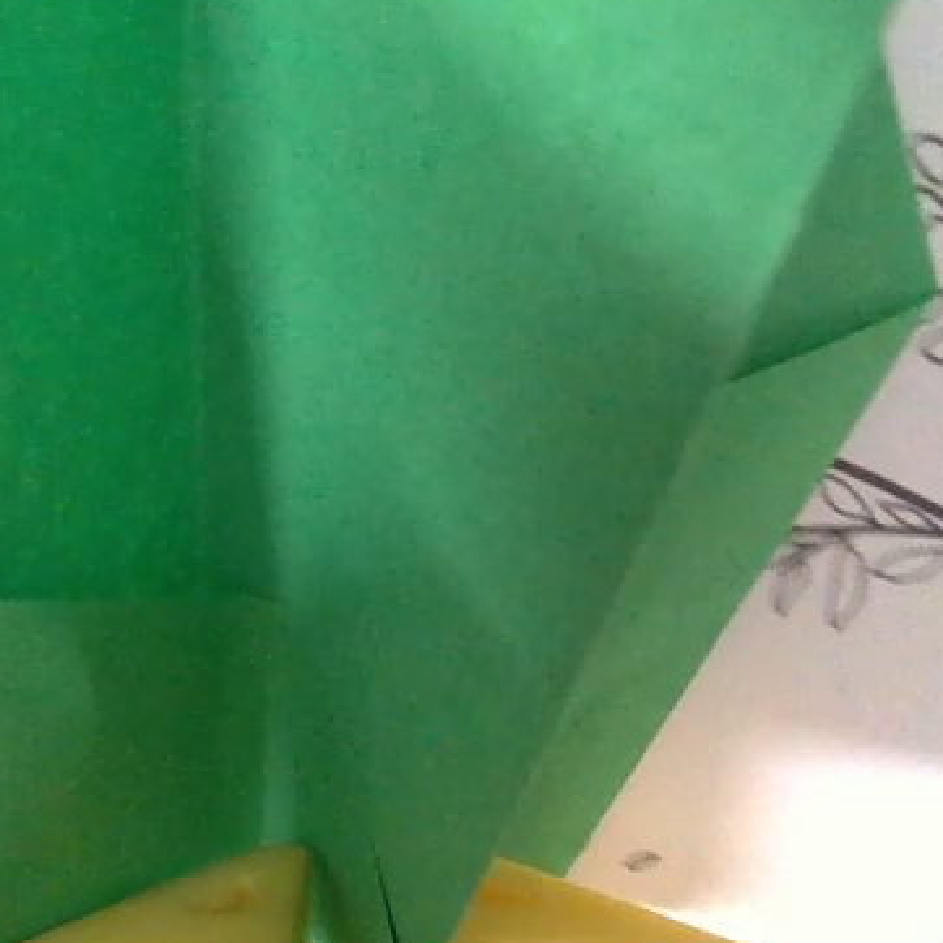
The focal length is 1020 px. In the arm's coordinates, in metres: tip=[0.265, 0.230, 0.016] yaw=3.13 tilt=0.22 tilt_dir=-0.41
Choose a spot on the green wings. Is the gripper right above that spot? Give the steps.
Green wings: at (152, 272)
Where the gripper would land: (354, 889)
Error right in the picture ≈ -0.013 m
Error up in the picture ≈ 0.057 m
Picture right, in the arm's axes = (cos(yaw), sin(yaw)) = (cos(3.13), sin(3.13)) = (-1.000, 0.012)
Picture up, in the arm's axes = (-sin(yaw), cos(yaw)) = (-0.012, -1.000)
Move = error right × picture right + error up × picture up = -0.013 × (-1.000, 0.012) + 0.057 × (-0.012, -1.000) = (0.012, -0.057) m
Goal = tip + move = (0.265, 0.230) + (0.012, -0.057) = (0.277, 0.173) m
Length of the move = √(0.012² + (-0.057)²) = 0.058 m
Lined up (within 0.02 m)? 0.058 ≥ 0.02, so no
